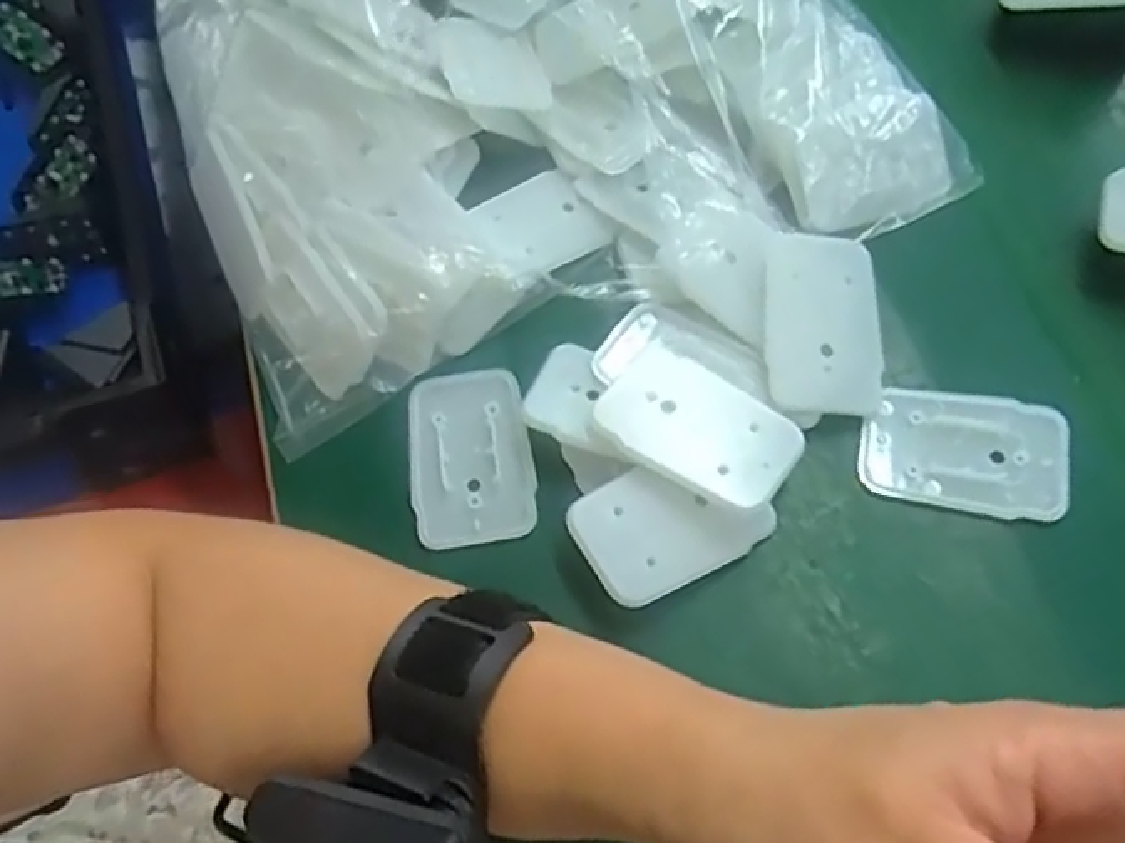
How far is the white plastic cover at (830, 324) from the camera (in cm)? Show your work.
Opposite edges: (825, 236), (822, 412)
Real size ≈ 6.4 cm
Size in pixels = √((825 − 822)² + (412 − 236)²) = 176 px
Focal length ≈ 940 px
Depth = focal length × real size ÷ size in pixels = 940 × 6.4 ÷ 176 = 34.2 cm
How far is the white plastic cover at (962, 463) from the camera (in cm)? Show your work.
Opposite edges: (859, 444), (1069, 465)
Real size ≈ 7.5 cm
Size in pixels = √((1069 − 859)² + (465 − 444)²) = 211 px
Depth = focal length × real size ÷ size in pixels = 940 × 7.5 ÷ 211 = 33.4 cm
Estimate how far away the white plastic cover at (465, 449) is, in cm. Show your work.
Opposite edges: (473, 371), (472, 545)
Real size ≈ 6.4 cm
Size in pixels = √((473 − 472)² + (545 − 371)²) = 174 px
Depth = focal length × real size ÷ size in pixels = 940 × 6.4 ÷ 174 = 34.6 cm
